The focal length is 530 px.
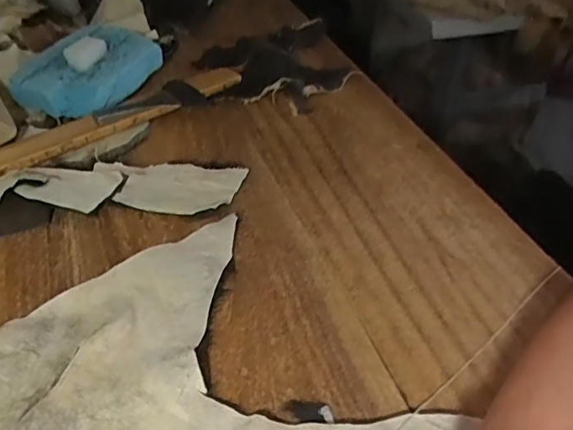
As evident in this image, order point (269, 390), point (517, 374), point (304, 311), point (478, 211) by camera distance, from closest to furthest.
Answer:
1. point (517, 374)
2. point (269, 390)
3. point (304, 311)
4. point (478, 211)

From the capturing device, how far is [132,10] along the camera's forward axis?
0.828 metres

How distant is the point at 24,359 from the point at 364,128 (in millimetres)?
443

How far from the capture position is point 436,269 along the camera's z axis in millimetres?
494

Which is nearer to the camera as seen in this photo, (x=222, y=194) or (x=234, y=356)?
(x=234, y=356)

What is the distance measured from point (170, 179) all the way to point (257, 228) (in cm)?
11.8

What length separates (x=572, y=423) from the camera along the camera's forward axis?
274 mm

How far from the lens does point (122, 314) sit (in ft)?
1.481

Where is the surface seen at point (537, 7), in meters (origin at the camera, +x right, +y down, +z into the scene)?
(0.699, -0.578, 1.451)

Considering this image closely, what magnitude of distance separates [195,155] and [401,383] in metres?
0.362

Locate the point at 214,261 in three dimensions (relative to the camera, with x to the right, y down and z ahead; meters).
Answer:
(-0.067, 0.043, 0.493)

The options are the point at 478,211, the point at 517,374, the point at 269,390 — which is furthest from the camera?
the point at 478,211

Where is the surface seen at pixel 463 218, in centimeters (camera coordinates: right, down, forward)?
(18.5, 0.4, 54.7)

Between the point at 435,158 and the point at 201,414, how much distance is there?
391mm

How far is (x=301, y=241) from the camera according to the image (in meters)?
0.527

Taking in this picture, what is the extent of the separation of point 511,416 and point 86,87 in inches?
23.32

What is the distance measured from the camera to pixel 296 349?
17.04 inches

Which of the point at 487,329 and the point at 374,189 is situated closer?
the point at 487,329

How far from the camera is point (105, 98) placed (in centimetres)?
66.7

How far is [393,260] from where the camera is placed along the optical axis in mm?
505

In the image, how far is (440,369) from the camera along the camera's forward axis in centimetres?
41.9

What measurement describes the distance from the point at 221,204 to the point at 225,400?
21.2 centimetres

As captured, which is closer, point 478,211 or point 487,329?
point 487,329
